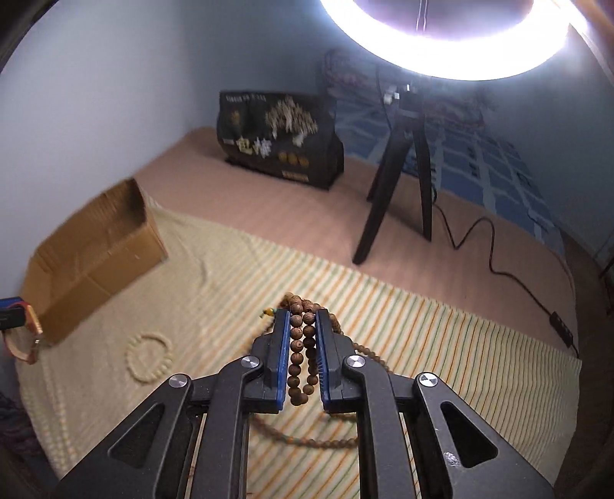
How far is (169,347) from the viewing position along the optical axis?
0.198 metres

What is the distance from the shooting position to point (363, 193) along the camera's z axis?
36.5cm

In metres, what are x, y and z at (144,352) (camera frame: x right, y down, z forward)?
(-0.165, 0.102, 0.192)

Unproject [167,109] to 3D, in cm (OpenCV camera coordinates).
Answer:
(-33.9, -36.6, 44.2)

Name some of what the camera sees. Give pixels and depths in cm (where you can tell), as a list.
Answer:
- cream bead bracelet (149, 357)
- striped cloth (461, 346): 19.2 cm
- cardboard box (96, 257)
- brown wooden bead necklace (301, 353)

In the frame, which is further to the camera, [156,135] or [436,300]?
[156,135]

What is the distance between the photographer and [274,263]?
0.266 metres

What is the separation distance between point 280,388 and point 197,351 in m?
0.165

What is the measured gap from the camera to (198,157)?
458mm

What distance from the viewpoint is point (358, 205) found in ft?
1.131

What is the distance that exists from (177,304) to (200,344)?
5.8 centimetres

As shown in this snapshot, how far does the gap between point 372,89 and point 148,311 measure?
1.025 meters

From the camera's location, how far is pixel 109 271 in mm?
207

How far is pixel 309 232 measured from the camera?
0.304 meters

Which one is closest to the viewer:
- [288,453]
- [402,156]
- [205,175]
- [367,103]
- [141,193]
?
[288,453]

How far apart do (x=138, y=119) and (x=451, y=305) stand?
0.693 metres

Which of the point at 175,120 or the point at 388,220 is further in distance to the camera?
the point at 175,120

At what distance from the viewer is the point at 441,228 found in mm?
308
